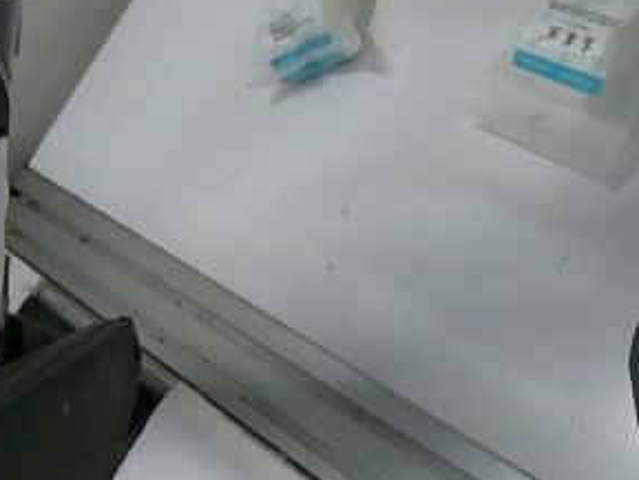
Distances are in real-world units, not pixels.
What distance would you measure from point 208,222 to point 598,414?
0.335 m

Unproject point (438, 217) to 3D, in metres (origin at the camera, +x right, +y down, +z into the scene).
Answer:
(0.073, -0.013, 0.521)

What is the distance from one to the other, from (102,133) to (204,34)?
0.128 metres

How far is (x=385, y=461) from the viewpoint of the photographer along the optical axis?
482 mm

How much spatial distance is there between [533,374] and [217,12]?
455mm

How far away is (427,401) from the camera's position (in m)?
0.478

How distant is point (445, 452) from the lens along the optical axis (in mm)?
460

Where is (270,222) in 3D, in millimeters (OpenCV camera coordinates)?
(-32, -12, 610)

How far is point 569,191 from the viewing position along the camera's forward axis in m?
0.472

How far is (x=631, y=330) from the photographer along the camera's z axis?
0.420 metres

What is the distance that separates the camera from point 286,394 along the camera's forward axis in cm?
54.4

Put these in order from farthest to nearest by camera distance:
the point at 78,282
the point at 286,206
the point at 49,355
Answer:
the point at 78,282, the point at 286,206, the point at 49,355

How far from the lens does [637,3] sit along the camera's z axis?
45.1 cm

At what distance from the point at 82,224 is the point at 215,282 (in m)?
0.186

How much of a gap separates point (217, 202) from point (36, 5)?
1.100 ft

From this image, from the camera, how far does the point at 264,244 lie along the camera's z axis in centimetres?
60.5

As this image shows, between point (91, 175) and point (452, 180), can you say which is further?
point (91, 175)

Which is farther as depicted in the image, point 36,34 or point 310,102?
point 36,34

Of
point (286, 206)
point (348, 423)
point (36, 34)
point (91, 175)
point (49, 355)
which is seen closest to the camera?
point (49, 355)

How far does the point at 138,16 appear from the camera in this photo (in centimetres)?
83.5

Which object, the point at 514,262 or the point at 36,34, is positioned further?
the point at 36,34

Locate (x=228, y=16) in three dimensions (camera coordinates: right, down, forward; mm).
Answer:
(-75, -189, 743)

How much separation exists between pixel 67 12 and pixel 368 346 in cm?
52.6
